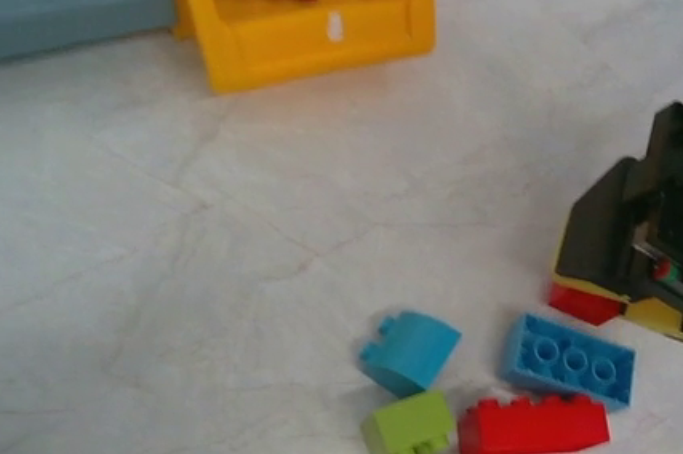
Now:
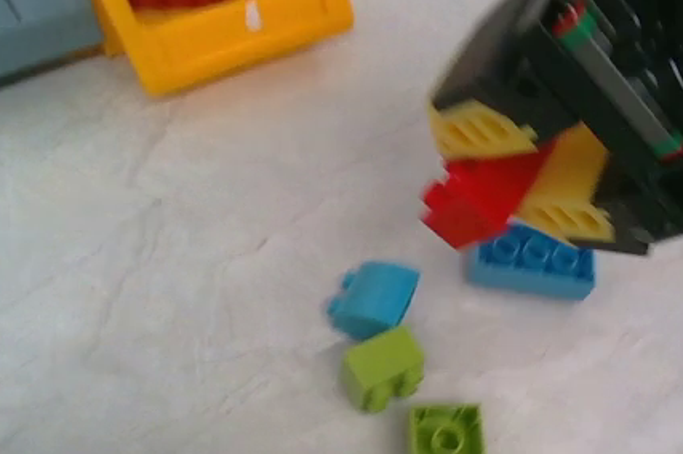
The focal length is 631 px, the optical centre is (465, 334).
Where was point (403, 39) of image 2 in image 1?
[475, 66]
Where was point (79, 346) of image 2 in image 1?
[100, 352]
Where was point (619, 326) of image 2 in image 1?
[641, 409]
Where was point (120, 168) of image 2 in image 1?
[168, 162]
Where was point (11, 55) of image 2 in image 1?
[76, 29]
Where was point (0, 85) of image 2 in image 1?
[54, 49]
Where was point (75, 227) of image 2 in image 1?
[113, 221]
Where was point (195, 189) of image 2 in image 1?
[242, 198]
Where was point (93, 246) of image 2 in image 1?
[128, 245]
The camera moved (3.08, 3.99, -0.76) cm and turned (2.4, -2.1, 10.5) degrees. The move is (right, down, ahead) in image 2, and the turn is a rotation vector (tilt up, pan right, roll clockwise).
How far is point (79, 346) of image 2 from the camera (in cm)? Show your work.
Same point in image 1: (100, 352)
Lens distortion: small
With the camera's turn undone = (100, 352) rotated by (-2.4, 2.1, -10.5) degrees = (140, 441)
Parallax in y = 441 - 346 = 95 px
Pixels from centre = 441 - 334 = 107 px
Depth = (focal length × move down - pixels from centre × move ahead) / parallax = (631 × 3.99 - 107 × (-0.76)) / 95 = (2517.69 - (-81.32)) / 95 = 2599.01 / 95 = 27.4 cm
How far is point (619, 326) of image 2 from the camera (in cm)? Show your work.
Same point in image 1: (641, 409)
Lens distortion: small
With the camera's turn undone = (641, 409) rotated by (-2.4, 2.1, -10.5) degrees = (680, 401)
Parallax in y = 401 - 326 = 75 px
Pixels from centre = 401 - 334 = 67 px
Depth = (focal length × move down - pixels from centre × move ahead) / parallax = (631 × 3.99 - 67 × (-0.76)) / 75 = (2517.69 - (-50.92)) / 75 = 2568.61 / 75 = 34.2 cm
